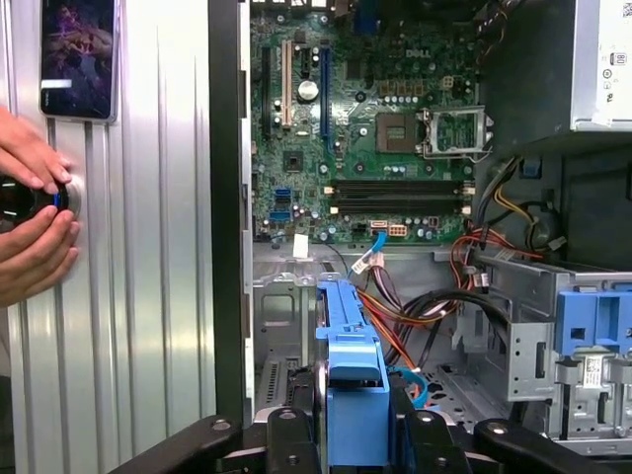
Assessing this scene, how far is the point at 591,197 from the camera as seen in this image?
0.397 meters

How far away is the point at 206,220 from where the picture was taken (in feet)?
1.431

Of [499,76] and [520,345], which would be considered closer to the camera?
[520,345]

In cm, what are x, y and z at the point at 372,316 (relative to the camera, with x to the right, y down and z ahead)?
(5.7, 7.5, 39.1)

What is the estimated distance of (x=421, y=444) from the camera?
9.2 centimetres

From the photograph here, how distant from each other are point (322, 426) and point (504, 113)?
0.357 metres

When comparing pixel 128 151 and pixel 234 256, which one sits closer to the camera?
pixel 234 256

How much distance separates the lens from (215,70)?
25.5cm

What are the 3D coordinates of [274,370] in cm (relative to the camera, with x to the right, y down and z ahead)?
(-4.3, 13.4, 40.7)

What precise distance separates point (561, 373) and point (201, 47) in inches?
18.00

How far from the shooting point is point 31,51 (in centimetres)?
41.0

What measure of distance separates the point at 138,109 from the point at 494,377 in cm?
46.5

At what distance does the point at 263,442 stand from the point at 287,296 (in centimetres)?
34.2

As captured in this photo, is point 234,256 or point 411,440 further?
point 234,256

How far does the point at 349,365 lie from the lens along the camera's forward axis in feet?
0.425

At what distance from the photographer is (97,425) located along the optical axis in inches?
17.56

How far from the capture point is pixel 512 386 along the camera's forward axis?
0.966 feet
